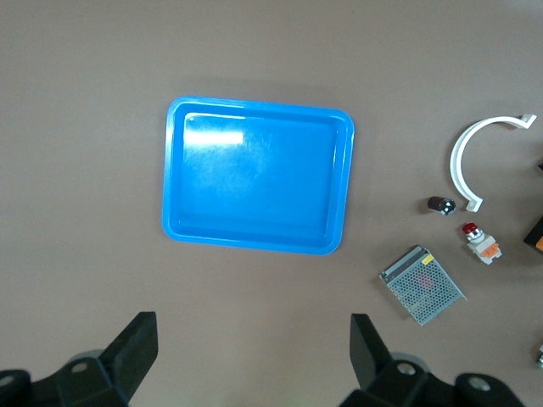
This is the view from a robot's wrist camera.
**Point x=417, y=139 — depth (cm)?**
61.3 cm.

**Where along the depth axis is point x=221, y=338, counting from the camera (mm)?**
667 mm.

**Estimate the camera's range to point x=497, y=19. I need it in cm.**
58.4 cm.

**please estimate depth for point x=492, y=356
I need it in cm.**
66.9 cm.

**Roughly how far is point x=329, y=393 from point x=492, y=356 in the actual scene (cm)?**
34.3 cm.

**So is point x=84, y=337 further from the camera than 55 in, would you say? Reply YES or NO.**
NO.

